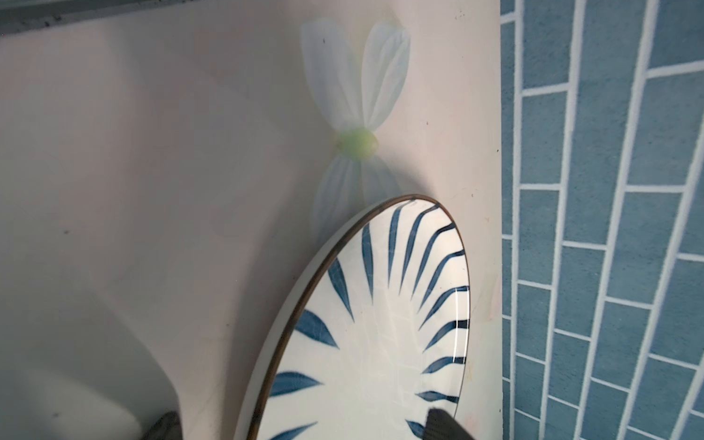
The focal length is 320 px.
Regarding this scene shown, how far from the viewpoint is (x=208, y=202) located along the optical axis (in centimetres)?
9.2

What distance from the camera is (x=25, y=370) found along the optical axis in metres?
0.057

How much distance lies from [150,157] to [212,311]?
0.155ft

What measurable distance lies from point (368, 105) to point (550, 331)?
0.424 meters

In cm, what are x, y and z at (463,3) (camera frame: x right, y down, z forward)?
(7.1, -13.4, 23.6)

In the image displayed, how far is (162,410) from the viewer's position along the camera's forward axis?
82 mm

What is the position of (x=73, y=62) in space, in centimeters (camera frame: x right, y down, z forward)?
(-6.3, -3.3, 6.4)

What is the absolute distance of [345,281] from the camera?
0.460 ft

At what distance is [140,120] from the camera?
0.076m

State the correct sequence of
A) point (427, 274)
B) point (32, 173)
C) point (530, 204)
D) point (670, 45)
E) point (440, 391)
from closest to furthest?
point (32, 173)
point (427, 274)
point (440, 391)
point (670, 45)
point (530, 204)

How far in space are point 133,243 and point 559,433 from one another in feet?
2.145

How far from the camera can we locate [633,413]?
0.438m

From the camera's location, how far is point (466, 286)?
0.814 feet

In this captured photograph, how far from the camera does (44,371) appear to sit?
0.196 ft

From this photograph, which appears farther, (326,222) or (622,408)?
(622,408)

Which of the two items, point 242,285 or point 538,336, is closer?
point 242,285

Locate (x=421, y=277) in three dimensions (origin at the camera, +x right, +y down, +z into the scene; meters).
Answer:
(0.041, 0.035, 0.203)

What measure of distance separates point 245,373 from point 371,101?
12.6 centimetres

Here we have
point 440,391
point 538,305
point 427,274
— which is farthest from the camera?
point 538,305

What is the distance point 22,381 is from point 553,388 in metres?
0.590

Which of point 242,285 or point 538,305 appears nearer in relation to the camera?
point 242,285

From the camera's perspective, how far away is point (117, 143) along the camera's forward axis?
72 mm

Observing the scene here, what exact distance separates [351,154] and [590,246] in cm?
33.8
